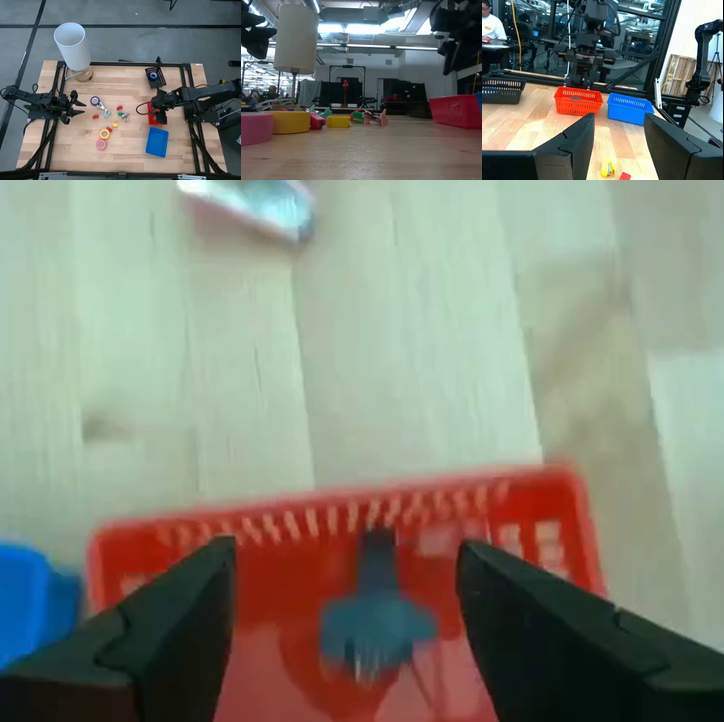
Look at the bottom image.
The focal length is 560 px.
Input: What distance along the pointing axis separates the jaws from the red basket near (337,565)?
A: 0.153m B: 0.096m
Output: B
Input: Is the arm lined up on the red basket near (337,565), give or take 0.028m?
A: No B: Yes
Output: A
